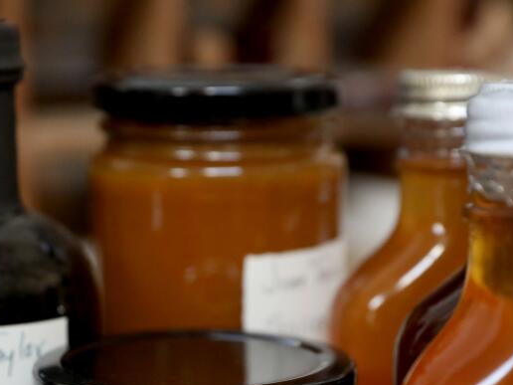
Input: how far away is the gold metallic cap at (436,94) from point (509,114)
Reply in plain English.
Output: I get 93 mm.
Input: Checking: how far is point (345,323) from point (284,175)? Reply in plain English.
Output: That's roughly 44 mm.
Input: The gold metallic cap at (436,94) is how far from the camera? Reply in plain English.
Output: Depth: 512 mm.
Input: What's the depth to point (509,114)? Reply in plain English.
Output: Looks like 421 mm.
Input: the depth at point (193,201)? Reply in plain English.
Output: The camera is 539 mm from point (193,201).
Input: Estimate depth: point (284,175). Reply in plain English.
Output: Estimated at 542 mm.
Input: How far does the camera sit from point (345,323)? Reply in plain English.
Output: 543 mm or so.
